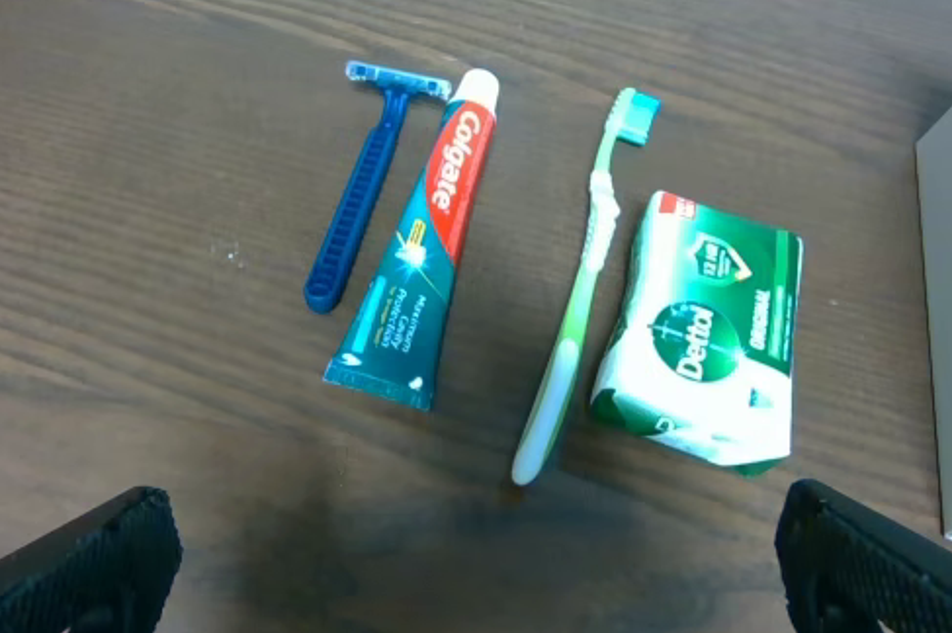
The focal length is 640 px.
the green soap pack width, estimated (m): 0.052
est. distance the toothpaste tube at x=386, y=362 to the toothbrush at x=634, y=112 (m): 0.160
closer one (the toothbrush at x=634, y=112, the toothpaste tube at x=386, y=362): toothpaste tube
